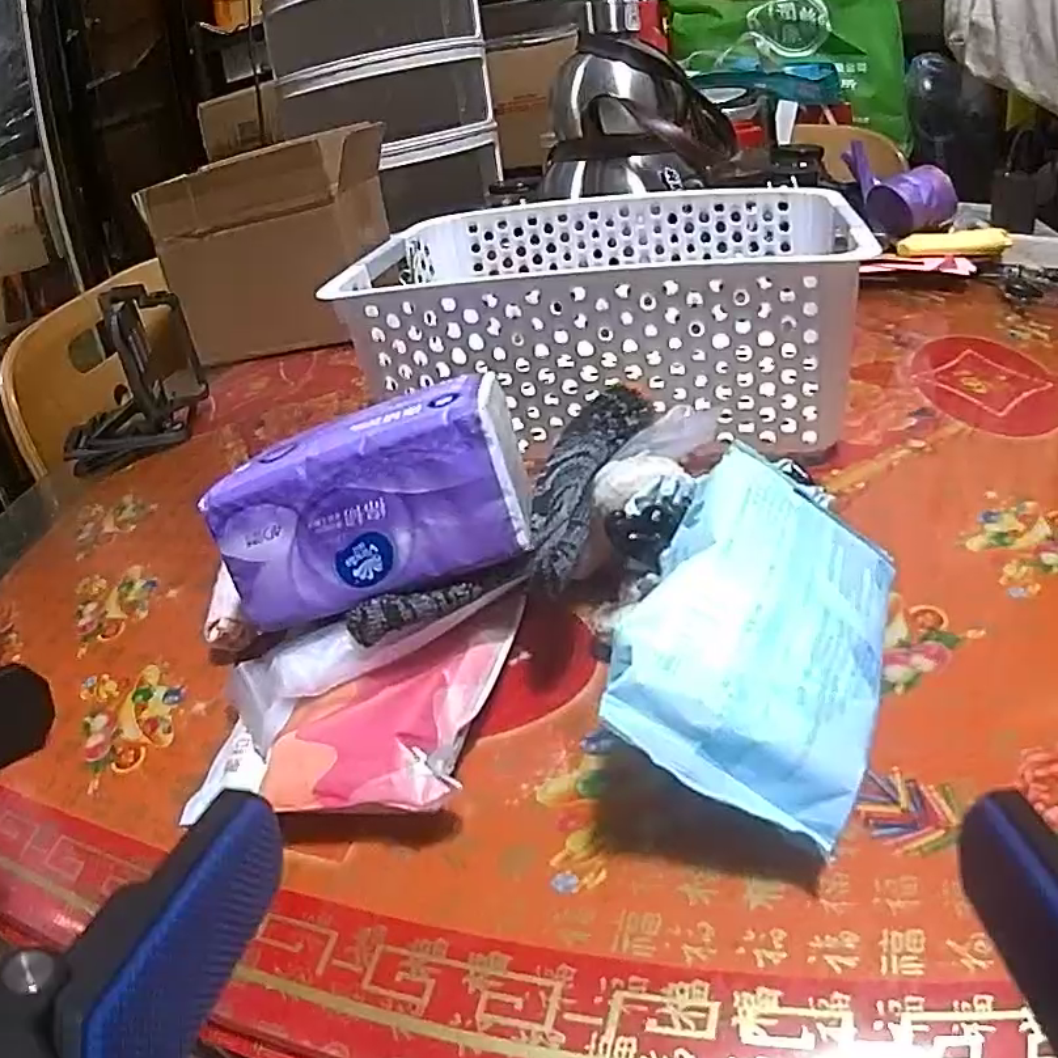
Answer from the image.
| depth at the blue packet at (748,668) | 246 mm |
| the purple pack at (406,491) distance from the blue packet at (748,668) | 147 mm |
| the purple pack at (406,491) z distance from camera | 302 mm |
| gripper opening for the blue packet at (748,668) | 86 mm |
